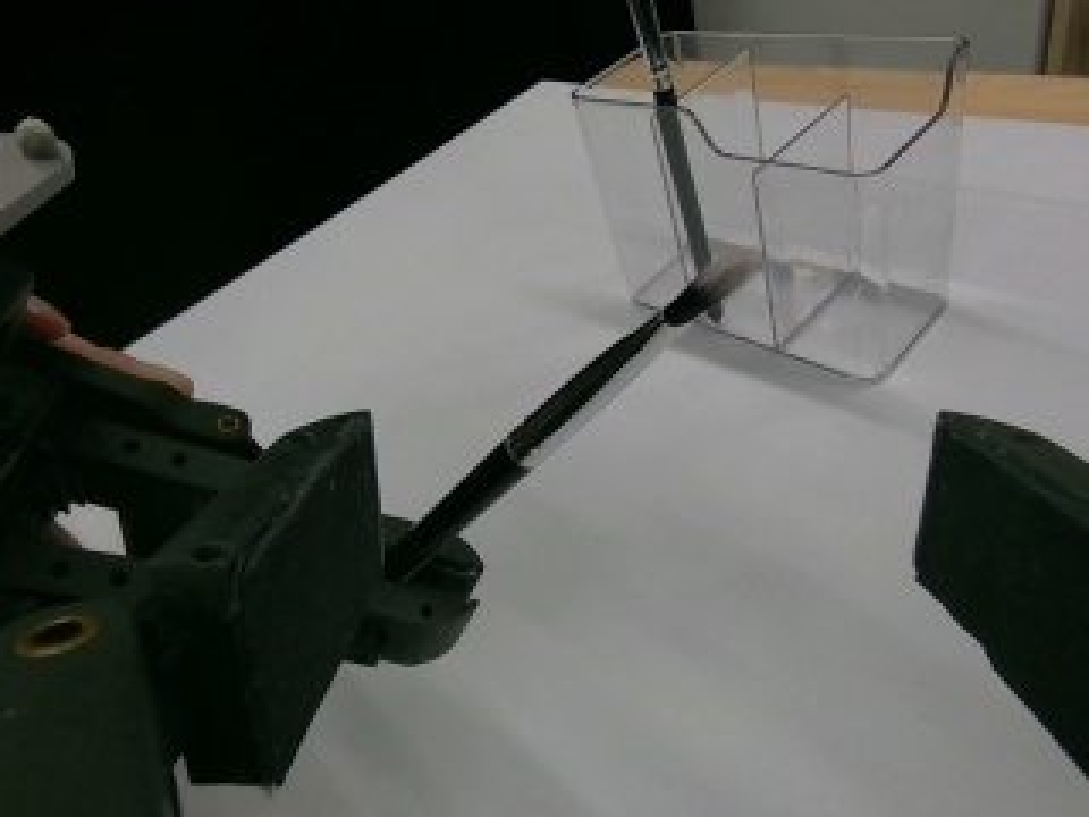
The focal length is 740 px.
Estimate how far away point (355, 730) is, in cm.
22.8
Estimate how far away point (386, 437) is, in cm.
32.8
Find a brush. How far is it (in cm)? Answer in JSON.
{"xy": [617, 365], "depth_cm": 12.4}
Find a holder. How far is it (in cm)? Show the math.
Position in the image: (774, 124)
Edges: (604, 200), (954, 210)
Apparent size = sqrt((954 - 604)^2 + (210 - 200)^2) = 350 px
Physical size: about 13.3 cm
Depth = focal length * physical size / apparent size = 740 * 13.3 / 350 = 28.1 cm
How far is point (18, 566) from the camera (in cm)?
13.7
